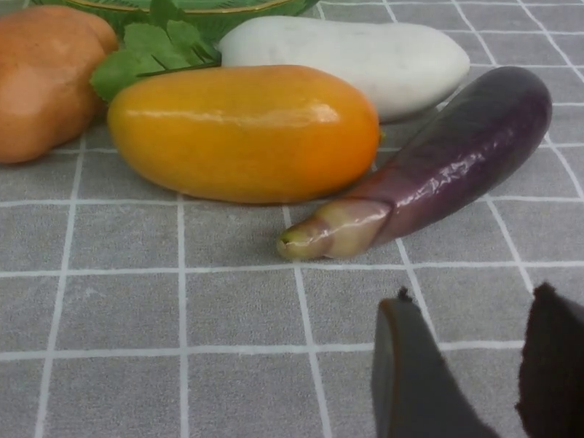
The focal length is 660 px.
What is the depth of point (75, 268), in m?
0.27
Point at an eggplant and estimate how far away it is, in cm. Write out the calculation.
Location: (478, 140)
Endpoints: (398, 151), (448, 214)
Size in pixels = √((448 − 398)² + (214 − 151)²) = 80 px
Physical size ≈ 3.4 cm
Depth = focal length × physical size / size in pixels = 660 × 3.4 / 80 = 28.1 cm
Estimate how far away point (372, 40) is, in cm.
32.3
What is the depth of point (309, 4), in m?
0.41
